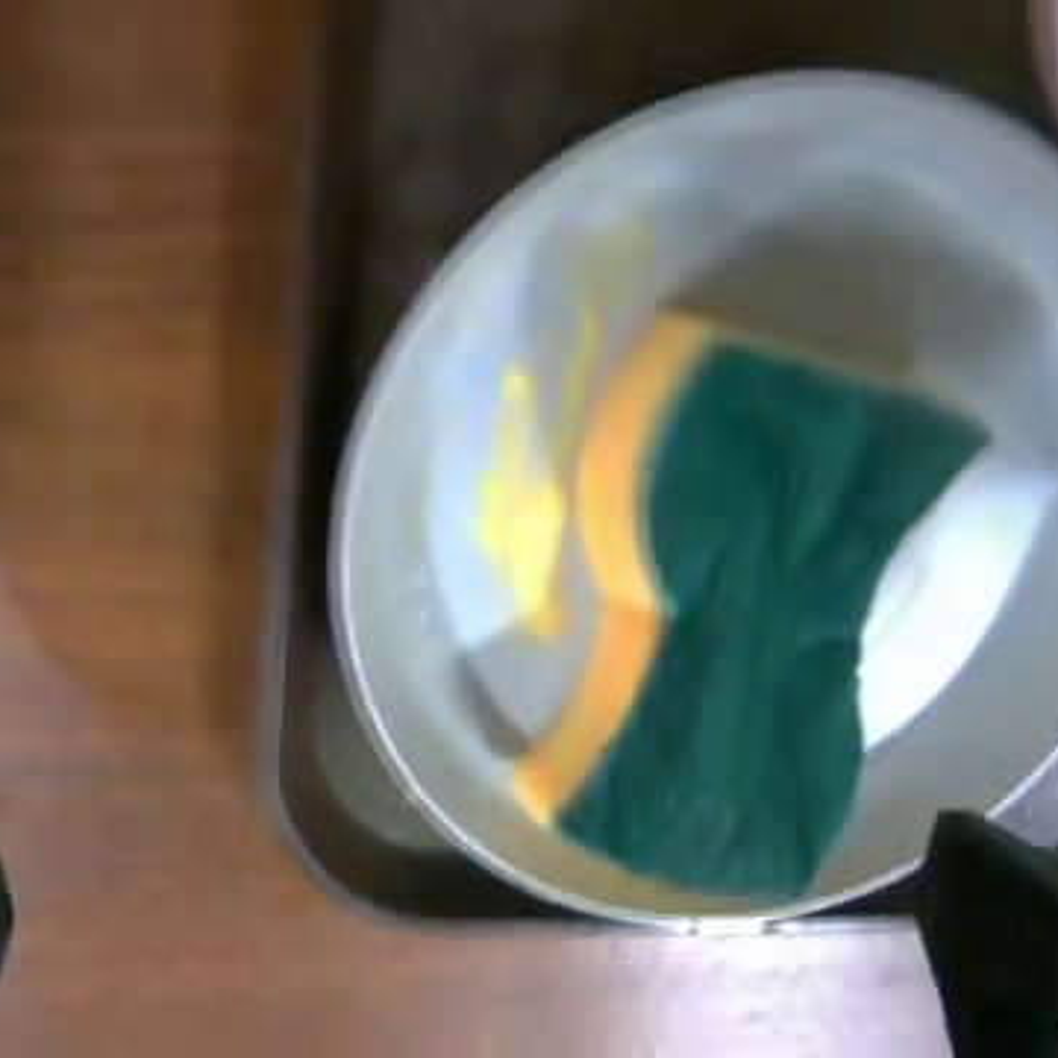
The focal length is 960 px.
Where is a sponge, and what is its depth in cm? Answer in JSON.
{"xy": [765, 465], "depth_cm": 17.8}
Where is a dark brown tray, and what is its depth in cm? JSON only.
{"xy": [462, 86], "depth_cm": 18.5}
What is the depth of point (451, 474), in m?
0.207
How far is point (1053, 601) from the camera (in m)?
0.233
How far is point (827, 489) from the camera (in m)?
0.182
